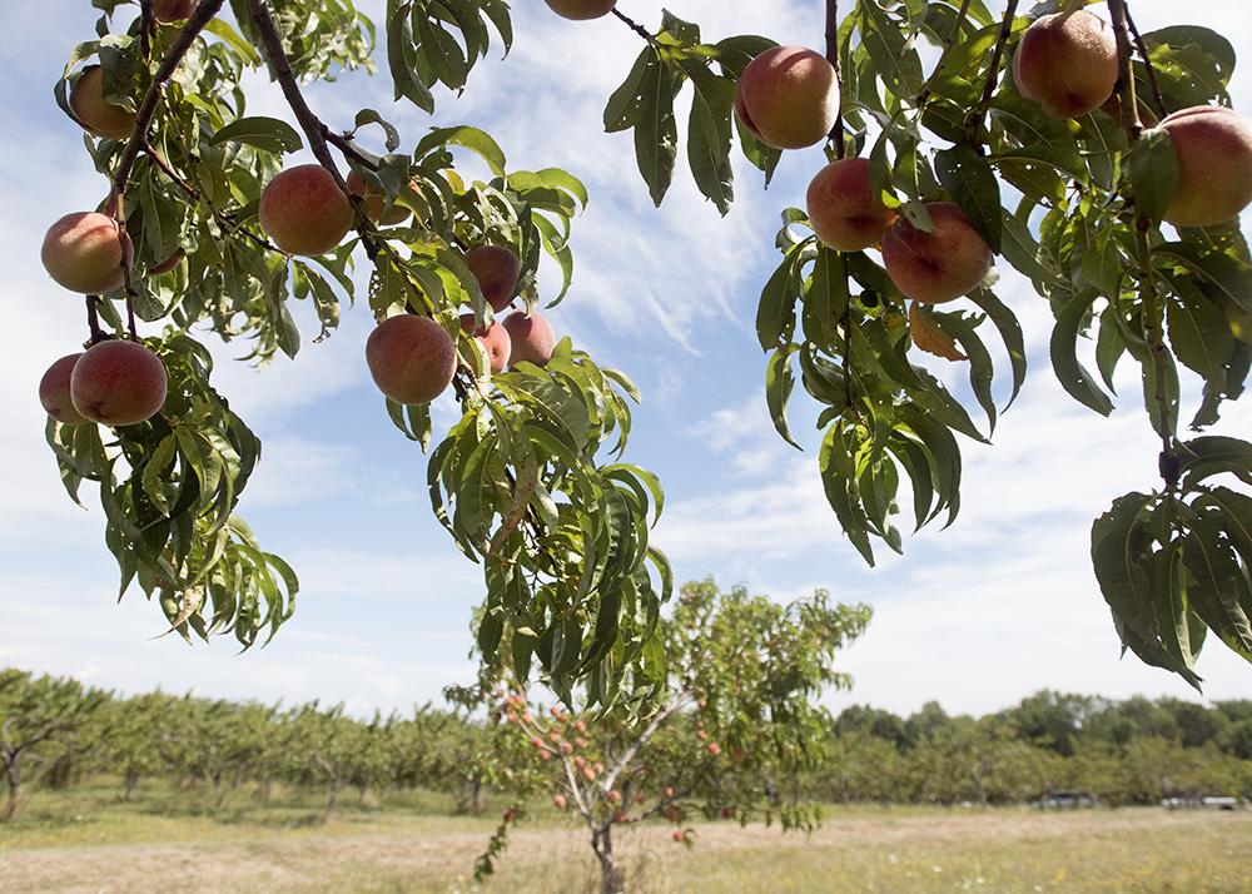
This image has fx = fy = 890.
1. does the narrow green leaf at pixel <780, 390> sit further than 0.9 m away from the lens
No.
2. Find the depth of the green leaf at pixel <710, 133>. Report lengths in metres. No need to be exact. Leave out the unit.
0.65
3. Is the peach at pixel <937, 256> farther from the camera than the surface at <80, 261>, or is it the other way around?
surface at <80, 261>
4. I'm checking: the surface at <791, 100> further than 0.26 m from the camera?
Yes.
5. What's the depth to the surface at <1208, 165>? Report lengths in metres. No need to be exact. Leave out the unit.
0.44
6. At what distance from the camera does the surface at <508, 212> appear? Report lengths in metres. No need to be exact. Leave out the unit.
0.84
